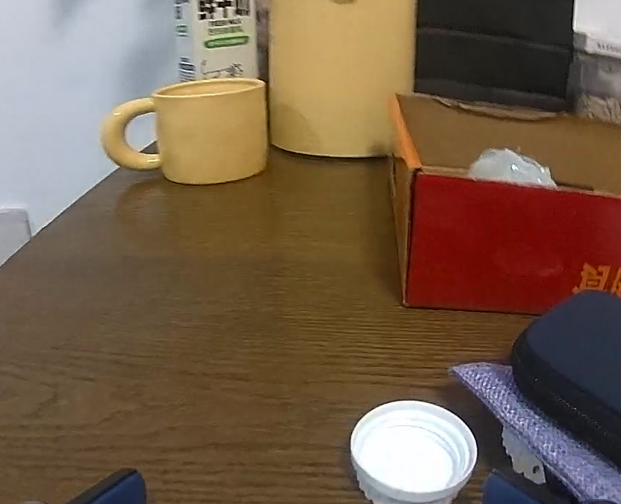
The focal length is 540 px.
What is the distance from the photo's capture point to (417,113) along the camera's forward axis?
0.43m

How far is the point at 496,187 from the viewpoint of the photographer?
22.8 centimetres

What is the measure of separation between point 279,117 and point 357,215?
18.1 centimetres

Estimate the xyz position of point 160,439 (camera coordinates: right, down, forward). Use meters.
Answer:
(-0.056, 0.068, 0.185)

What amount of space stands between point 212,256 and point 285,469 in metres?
0.17

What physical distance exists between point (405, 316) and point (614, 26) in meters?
0.63

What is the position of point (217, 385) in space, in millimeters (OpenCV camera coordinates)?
(-38, 54, 214)

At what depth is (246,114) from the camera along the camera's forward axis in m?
0.43

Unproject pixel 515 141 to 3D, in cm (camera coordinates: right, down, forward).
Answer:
(17.4, -10.0, 43.6)

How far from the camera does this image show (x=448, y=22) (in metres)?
0.56

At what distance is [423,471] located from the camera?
15.4cm

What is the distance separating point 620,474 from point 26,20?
0.91 meters

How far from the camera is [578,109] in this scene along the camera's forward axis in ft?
1.88

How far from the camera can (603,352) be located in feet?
0.52

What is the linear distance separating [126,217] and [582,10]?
0.64m

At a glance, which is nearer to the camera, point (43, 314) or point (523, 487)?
point (523, 487)

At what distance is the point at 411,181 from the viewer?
23.6 centimetres

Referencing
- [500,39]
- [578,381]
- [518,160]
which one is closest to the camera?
[578,381]

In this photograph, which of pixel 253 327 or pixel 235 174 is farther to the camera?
pixel 235 174

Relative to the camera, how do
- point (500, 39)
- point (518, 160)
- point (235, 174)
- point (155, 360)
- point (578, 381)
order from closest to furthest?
point (578, 381) → point (155, 360) → point (518, 160) → point (235, 174) → point (500, 39)

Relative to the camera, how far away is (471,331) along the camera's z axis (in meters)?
0.25

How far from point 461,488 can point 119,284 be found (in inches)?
8.41

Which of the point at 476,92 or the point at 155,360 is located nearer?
the point at 155,360
